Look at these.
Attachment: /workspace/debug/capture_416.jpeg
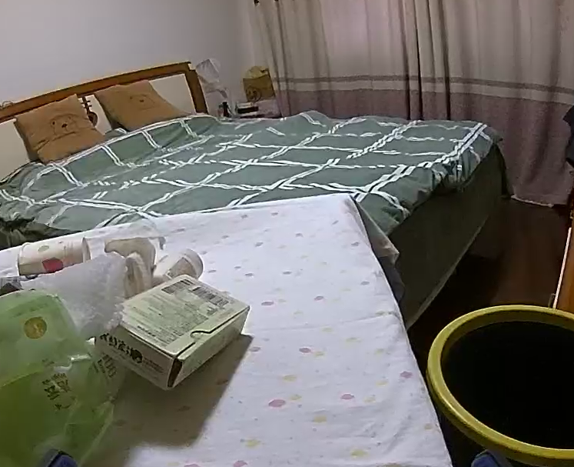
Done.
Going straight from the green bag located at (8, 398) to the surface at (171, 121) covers 2.740 m.
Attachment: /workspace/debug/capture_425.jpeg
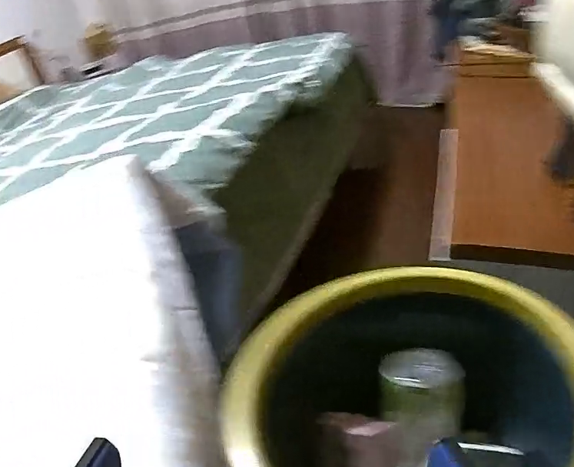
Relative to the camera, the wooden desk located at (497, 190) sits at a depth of 0.697 m.
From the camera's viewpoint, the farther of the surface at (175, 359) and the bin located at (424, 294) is the bin located at (424, 294).
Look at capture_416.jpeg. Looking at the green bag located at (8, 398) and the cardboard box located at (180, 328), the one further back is the cardboard box.
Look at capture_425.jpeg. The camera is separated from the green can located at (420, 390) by 0.329 m.
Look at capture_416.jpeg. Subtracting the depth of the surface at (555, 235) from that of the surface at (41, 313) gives -2.188 m.
